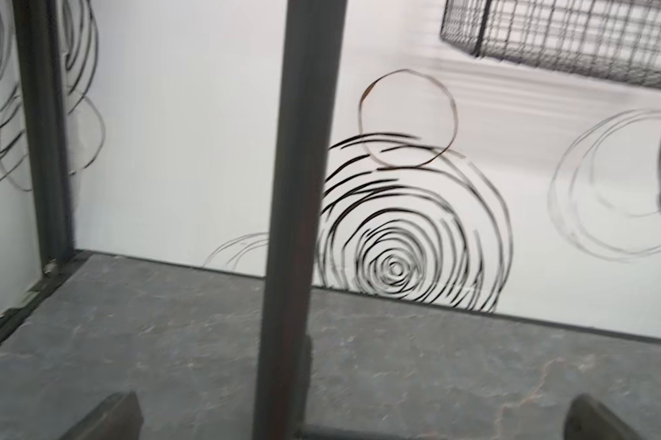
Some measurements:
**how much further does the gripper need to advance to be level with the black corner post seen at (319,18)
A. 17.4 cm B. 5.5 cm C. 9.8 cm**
C. 9.8 cm

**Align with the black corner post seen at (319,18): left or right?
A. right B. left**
B. left

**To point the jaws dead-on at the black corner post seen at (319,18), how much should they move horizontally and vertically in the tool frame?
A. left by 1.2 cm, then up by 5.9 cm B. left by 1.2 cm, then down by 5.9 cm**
A. left by 1.2 cm, then up by 5.9 cm

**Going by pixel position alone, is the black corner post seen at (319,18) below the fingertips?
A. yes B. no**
B. no

